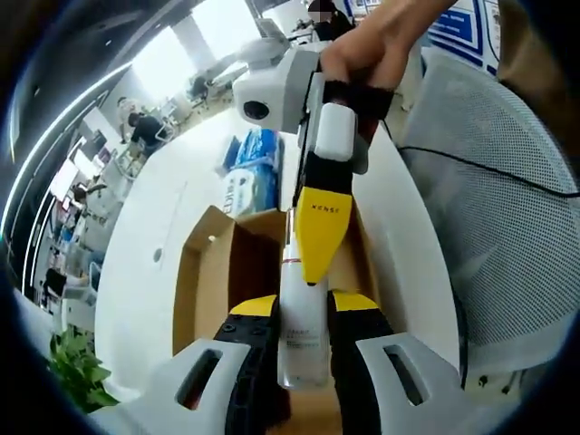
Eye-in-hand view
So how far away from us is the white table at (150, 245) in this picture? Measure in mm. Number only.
427
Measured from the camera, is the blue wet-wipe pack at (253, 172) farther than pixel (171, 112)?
no
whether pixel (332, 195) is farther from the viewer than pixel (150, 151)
no
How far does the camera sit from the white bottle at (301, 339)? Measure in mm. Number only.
86
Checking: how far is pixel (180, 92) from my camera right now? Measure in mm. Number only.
3415
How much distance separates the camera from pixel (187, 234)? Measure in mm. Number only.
393
